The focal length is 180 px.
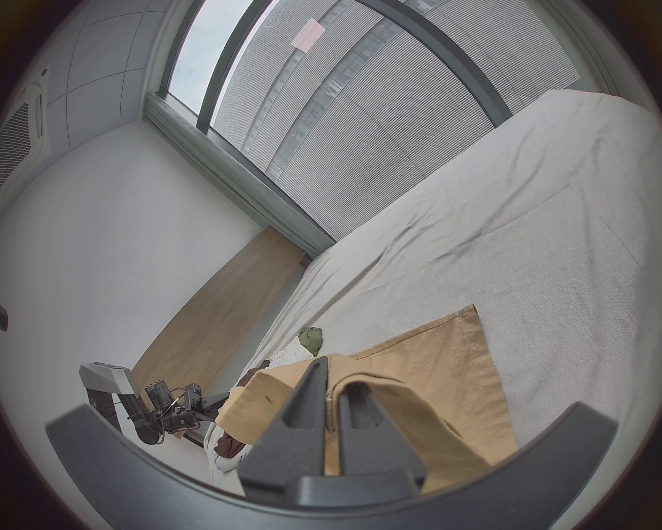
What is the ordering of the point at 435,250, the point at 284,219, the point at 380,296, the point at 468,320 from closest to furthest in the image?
the point at 468,320 → the point at 435,250 → the point at 380,296 → the point at 284,219

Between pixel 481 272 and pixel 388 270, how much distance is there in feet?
0.878

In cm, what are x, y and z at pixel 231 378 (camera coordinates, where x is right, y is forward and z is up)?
(-53.8, 79.8, -61.0)

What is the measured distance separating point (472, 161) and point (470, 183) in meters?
0.199

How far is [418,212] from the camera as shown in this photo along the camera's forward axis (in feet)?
2.011

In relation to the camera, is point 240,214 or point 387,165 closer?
point 387,165

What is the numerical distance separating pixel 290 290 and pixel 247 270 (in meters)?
0.353

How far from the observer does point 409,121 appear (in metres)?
0.770

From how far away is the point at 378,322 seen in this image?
383mm

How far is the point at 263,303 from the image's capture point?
1108mm

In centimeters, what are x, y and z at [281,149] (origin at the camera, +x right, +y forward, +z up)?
(-35.1, 113.0, 83.8)

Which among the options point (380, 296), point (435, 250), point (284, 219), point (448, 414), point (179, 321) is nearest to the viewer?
point (448, 414)

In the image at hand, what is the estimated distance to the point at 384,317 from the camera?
37.8 cm

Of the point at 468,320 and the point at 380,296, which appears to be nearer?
the point at 468,320

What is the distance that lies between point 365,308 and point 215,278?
3.220 ft

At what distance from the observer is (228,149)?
1186 mm

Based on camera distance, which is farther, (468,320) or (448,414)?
(468,320)

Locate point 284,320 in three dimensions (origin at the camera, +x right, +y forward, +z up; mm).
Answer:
(-241, 909, -287)

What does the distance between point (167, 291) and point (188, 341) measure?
330 mm

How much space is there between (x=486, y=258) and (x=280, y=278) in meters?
1.198

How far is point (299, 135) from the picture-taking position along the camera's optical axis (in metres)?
1.026

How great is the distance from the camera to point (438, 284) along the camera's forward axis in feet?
1.031

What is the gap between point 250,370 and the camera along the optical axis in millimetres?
614
